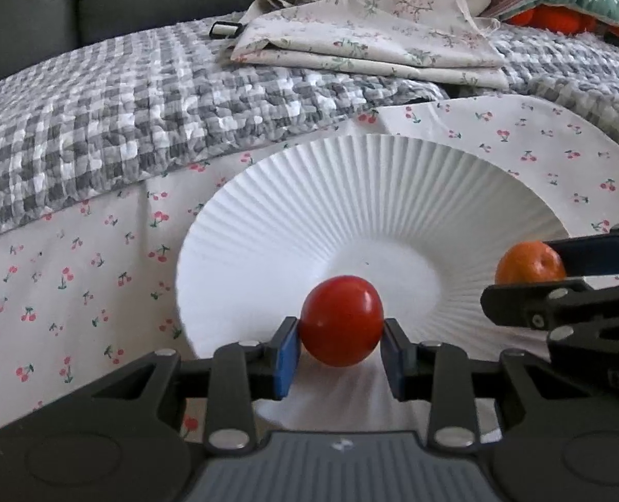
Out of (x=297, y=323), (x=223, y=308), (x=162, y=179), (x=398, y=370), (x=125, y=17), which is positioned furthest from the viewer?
(x=125, y=17)

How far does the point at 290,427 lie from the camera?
12.6 cm

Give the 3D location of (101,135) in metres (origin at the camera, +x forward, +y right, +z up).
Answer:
(0.301, -0.192, 0.102)

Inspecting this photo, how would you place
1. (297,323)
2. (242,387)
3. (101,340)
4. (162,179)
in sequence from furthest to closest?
(162,179) → (101,340) → (297,323) → (242,387)

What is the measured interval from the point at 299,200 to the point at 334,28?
31.1cm

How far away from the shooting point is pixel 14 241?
0.907 feet

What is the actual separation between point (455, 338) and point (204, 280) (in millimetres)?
129

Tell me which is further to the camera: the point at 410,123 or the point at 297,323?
the point at 410,123

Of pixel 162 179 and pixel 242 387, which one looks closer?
pixel 242 387

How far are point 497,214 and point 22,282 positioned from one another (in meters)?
0.351

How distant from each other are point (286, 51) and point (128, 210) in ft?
0.710

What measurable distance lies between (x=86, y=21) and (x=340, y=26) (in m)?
0.572

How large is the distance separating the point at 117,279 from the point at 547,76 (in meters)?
0.475

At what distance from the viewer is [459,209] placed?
23.2 cm

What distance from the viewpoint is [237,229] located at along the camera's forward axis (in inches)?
8.61

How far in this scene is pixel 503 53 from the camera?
393 millimetres

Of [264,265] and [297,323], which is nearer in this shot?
[297,323]

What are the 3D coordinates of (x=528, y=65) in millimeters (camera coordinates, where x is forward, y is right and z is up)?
(389, 276, 237)

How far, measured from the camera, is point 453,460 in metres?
0.053

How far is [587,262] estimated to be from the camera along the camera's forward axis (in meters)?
0.139

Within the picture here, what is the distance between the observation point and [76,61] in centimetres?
52.0

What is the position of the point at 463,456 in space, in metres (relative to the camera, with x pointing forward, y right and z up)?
(0.055, 0.025, -0.035)

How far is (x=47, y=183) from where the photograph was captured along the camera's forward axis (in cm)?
28.7
